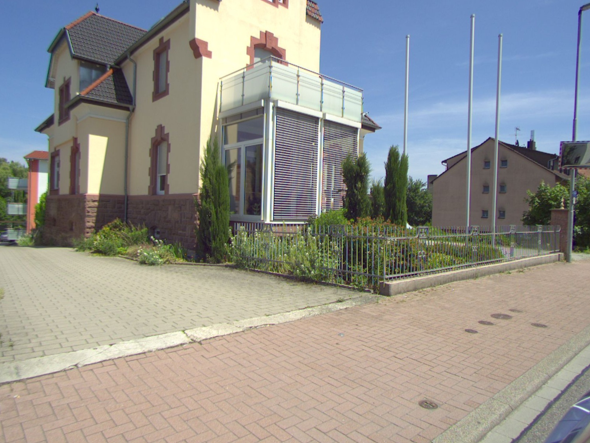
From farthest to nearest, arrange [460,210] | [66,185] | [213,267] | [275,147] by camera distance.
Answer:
[460,210], [66,185], [275,147], [213,267]

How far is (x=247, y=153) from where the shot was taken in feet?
39.2

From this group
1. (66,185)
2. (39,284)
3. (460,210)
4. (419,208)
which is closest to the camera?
(39,284)

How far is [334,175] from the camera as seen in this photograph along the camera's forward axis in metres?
13.1

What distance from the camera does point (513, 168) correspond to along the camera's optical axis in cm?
4424

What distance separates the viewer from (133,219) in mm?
16418

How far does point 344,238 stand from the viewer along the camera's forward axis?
8432mm

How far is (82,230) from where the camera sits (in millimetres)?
16145

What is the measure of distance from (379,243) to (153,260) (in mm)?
6330

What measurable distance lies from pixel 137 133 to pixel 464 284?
1408 cm

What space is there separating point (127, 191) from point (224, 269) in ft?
32.0

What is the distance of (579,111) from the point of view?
1338cm

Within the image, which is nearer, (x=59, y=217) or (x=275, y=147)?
(x=275, y=147)

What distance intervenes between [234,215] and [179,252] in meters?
2.00

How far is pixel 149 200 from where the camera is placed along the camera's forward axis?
15.2 m

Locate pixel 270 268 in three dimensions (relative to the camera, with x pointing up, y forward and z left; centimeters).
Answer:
(-108, 931, 59)

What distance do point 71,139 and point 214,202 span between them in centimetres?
1155

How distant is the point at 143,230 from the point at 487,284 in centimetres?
1079

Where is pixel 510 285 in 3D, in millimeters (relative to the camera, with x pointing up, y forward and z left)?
(-1267, 8373, -4456)

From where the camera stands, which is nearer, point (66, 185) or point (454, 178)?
point (66, 185)

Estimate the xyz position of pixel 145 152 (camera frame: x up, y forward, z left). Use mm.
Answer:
(2760, 15725, 6186)

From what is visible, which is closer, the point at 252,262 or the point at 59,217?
the point at 252,262

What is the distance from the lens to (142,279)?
7.98 m
